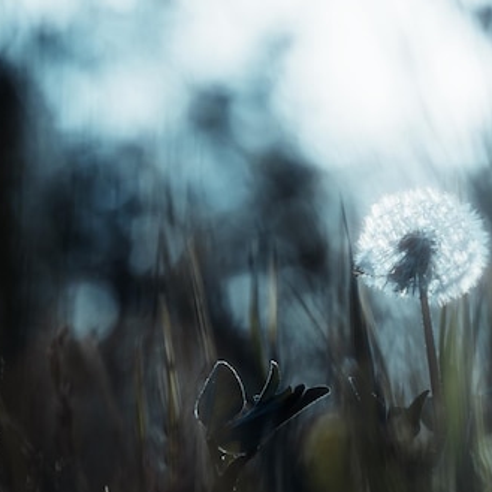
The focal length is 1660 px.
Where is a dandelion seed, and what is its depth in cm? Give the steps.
Position in the image: (422, 246)
Opposite edges: (356, 243), (488, 251)
Apparent size = sqrt((488 - 356)^2 + (251 - 243)^2) = 132 px
Actual size ≈ 4.0 cm
Distance = focal length * actual size / apparent size = 1660 * 4.0 / 132 = 50.3 cm
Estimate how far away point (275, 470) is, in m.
0.364
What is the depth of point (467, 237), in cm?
50.0
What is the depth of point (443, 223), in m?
0.502
